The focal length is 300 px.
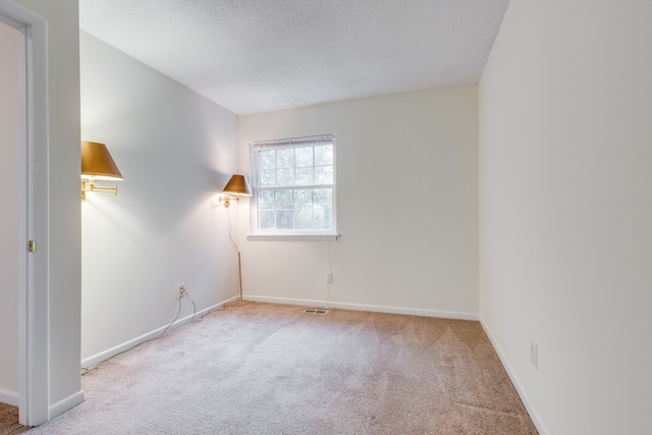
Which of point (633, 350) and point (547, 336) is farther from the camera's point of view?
point (547, 336)

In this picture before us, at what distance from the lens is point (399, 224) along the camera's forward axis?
3.30 meters

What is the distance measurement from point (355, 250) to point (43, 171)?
2.70 meters

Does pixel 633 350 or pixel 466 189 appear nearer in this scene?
pixel 633 350

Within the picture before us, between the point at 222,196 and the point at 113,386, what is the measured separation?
7.17 feet

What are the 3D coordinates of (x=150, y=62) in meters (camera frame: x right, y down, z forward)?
(-1.54, -1.36, 2.62)

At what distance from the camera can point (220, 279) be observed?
3.55 m

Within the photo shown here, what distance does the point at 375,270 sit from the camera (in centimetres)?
339

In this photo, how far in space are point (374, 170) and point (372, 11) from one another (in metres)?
1.66

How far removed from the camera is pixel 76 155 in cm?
176

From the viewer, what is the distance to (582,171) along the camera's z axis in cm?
107

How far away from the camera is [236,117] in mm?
3922

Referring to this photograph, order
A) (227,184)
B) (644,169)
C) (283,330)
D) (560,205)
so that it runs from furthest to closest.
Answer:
(227,184) > (283,330) > (560,205) > (644,169)

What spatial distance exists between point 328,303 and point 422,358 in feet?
4.88

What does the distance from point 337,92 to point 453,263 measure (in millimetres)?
2204

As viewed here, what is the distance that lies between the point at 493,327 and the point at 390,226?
1.36m

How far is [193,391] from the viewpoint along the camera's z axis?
1.84 m

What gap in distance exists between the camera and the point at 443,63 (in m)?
2.68

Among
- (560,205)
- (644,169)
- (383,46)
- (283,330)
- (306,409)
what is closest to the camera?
(644,169)

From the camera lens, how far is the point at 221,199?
360 cm

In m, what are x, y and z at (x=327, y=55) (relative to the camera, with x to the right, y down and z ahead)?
(0.01, -1.36, 2.52)

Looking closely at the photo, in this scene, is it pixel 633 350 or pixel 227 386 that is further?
pixel 227 386

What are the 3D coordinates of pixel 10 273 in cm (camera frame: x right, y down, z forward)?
(-178, 32, 169)
